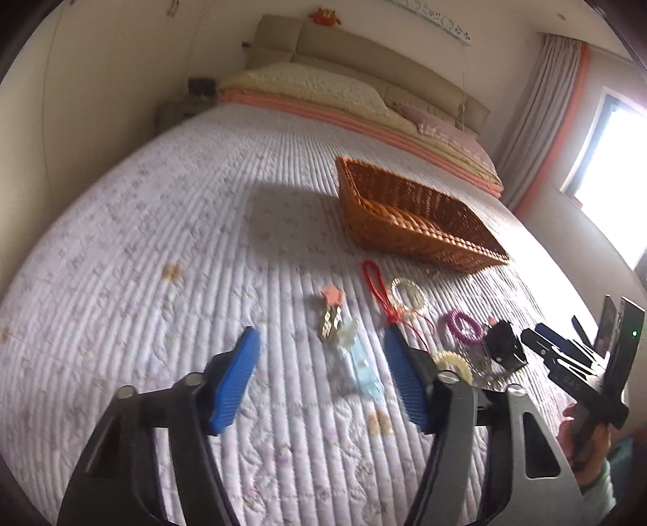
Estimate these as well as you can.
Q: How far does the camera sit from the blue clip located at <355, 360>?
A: 18.9 centimeters.
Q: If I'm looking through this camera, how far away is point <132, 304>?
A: 15.3 centimeters.
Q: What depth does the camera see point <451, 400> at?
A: 6.0 centimeters.
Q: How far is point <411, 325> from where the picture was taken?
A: 23.7 centimeters.
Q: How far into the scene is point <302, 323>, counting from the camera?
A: 20.0 centimeters.
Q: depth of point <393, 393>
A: 17.5 centimeters.
